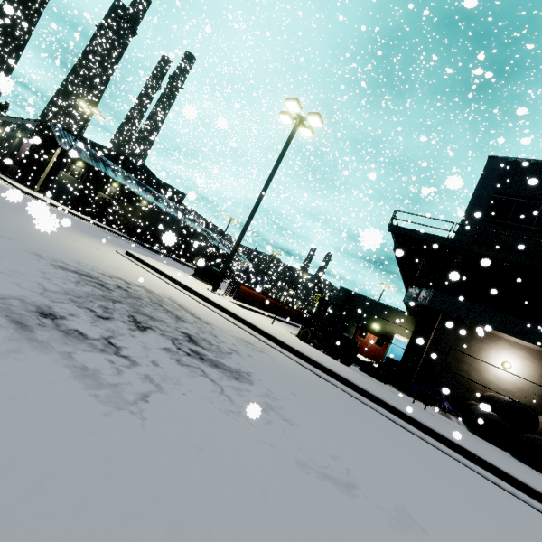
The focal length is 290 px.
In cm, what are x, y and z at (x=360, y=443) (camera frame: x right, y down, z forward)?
(127, 246, 415)

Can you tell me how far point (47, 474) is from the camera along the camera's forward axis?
1.50 meters

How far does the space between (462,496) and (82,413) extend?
4.95 m

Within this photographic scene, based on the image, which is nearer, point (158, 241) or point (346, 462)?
point (346, 462)

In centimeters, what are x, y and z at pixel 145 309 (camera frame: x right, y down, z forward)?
(-251, 77, 575)

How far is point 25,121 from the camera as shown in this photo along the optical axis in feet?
124

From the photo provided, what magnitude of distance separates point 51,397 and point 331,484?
8.14ft

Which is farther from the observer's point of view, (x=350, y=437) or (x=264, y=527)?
(x=350, y=437)

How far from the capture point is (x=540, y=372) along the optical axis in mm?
14365

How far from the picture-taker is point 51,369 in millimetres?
2365

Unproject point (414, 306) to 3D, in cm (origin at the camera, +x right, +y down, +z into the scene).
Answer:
(906, 227, 1846)

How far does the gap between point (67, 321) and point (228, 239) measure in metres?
73.5

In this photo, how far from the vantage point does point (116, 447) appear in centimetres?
188

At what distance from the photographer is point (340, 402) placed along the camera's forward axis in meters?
5.97

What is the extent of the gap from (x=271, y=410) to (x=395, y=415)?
461cm

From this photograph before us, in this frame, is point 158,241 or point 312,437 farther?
point 158,241

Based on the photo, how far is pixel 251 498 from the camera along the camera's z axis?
2054 mm

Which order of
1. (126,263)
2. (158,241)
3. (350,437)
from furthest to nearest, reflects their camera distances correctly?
(158,241) > (126,263) > (350,437)

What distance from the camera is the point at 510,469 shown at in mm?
6280

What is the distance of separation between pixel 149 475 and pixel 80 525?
0.48 m

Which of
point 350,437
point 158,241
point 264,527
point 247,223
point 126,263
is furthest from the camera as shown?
point 158,241

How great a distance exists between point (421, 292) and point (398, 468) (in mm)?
15179

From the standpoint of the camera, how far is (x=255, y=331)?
9333 mm
